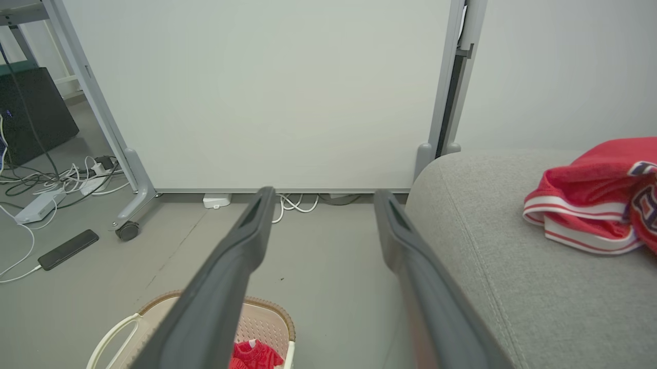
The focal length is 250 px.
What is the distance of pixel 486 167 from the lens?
1.273ft

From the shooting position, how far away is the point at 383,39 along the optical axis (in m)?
0.586

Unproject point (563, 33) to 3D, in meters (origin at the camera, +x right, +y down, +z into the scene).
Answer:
(0.539, -0.338, 0.535)

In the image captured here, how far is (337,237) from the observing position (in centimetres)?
75.8

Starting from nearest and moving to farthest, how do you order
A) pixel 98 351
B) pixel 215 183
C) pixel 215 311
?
pixel 215 311 → pixel 98 351 → pixel 215 183

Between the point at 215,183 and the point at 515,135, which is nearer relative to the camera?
the point at 515,135

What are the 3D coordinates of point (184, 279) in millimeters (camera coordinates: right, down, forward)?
(-377, 259, 658)

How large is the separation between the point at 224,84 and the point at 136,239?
0.580 meters

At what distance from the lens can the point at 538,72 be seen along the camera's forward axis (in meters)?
0.588

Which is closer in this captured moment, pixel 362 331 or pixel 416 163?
pixel 362 331

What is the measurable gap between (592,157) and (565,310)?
0.501ft

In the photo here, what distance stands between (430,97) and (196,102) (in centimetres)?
64.5

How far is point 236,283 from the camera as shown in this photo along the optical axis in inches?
2.80

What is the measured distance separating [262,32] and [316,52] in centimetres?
13.8

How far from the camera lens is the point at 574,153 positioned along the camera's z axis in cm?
42.2

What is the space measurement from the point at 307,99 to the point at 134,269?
0.686 meters

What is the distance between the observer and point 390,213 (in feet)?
0.287

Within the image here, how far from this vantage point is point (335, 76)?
641mm

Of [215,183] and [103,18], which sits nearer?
[103,18]

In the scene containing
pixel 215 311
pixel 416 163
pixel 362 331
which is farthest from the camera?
pixel 416 163

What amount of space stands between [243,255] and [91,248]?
1023 mm

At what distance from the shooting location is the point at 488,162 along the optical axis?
40.1cm

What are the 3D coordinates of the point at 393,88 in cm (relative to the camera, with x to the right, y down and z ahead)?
(17.5, -24.2, 64.7)
